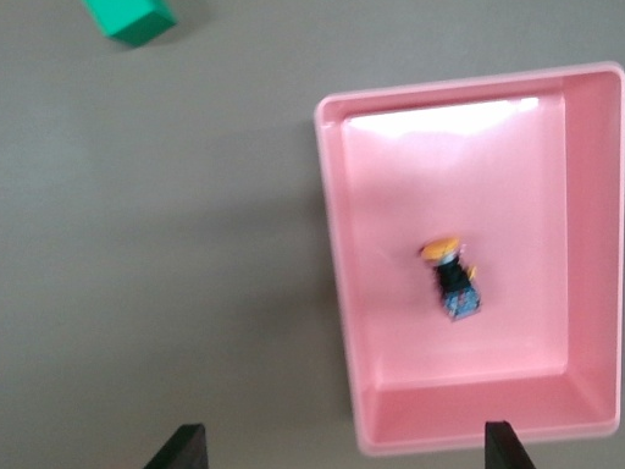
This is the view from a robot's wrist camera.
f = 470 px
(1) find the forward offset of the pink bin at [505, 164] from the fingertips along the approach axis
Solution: approximately 31.9 centimetres
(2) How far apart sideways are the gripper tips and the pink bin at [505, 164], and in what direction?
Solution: 14.1 centimetres to the right
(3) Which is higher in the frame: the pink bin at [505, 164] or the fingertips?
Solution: the pink bin at [505, 164]
